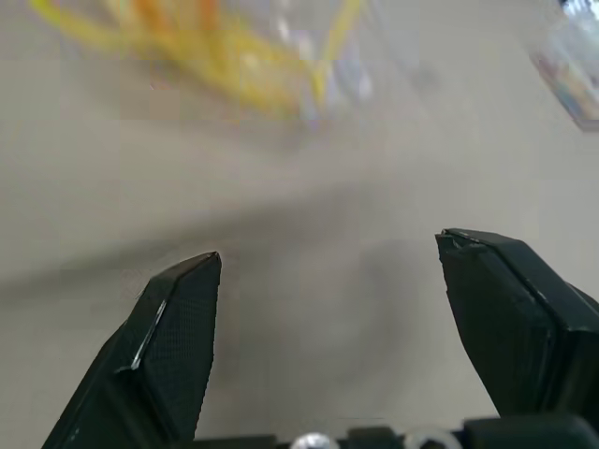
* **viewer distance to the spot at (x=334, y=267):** 12.9 cm.
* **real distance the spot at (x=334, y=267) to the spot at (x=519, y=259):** 6.6 cm.
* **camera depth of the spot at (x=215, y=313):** 9.4 cm.
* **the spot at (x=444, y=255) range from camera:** 9.6 cm.
